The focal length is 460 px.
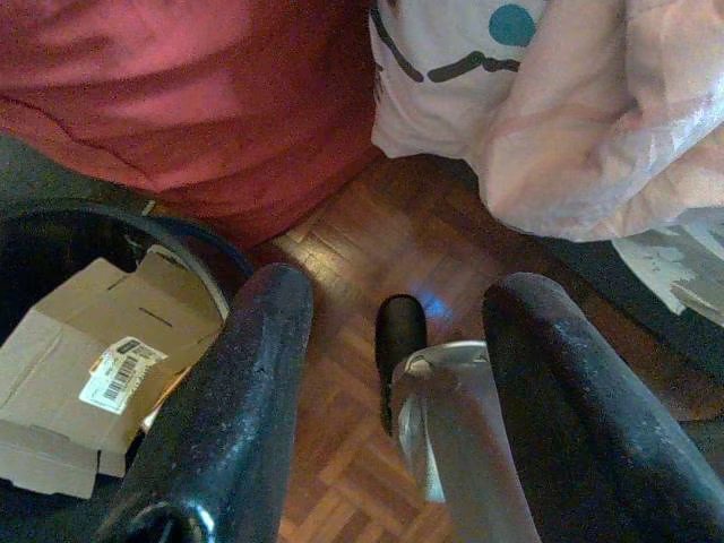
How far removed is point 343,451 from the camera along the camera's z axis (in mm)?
638

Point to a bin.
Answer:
[103,242]

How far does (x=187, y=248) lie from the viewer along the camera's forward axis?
412 mm

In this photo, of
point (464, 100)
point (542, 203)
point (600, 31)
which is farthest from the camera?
point (464, 100)

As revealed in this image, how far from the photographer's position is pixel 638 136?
192 mm

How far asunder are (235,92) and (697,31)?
266 millimetres

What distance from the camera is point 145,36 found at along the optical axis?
9.86 inches

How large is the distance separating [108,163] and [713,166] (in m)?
0.390

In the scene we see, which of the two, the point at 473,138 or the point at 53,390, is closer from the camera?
the point at 473,138

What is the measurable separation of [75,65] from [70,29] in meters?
0.022

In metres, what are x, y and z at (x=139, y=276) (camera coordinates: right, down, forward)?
(-0.214, 0.005, 0.451)

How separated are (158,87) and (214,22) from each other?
0.177 ft

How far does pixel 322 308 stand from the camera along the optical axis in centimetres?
64.6

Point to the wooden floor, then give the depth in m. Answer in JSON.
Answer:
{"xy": [373, 250], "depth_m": 0.643}

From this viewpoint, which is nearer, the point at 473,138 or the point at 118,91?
the point at 118,91

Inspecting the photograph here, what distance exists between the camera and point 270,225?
57.4 cm

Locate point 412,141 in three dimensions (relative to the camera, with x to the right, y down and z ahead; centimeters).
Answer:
(4.4, -10.7, 37.8)

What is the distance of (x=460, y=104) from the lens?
0.319m

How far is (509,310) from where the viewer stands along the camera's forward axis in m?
0.092
